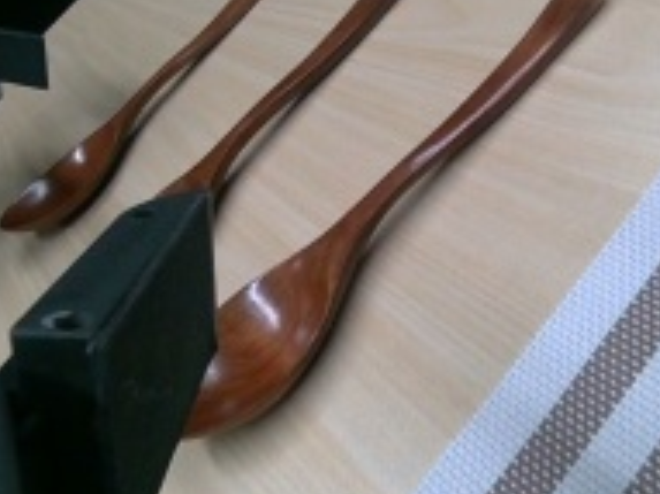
Q: Which is the closer of the two, the spot at pixel <561, 240> or the spot at pixel <160, 171>?
A: the spot at pixel <561, 240>
Q: Depth reading at the spot at pixel <108, 478>?
A: 7.2 cm
Q: What is the distance between the camera and the spot at pixel <333, 108>?
A: 27.5 cm
Q: Is the spot at pixel <326, 326> less than 10 cm from the camera? Yes or no?
A: no
Q: What depth would a depth sensor at the camera report for the spot at pixel <19, 281>?
A: 34.2 cm
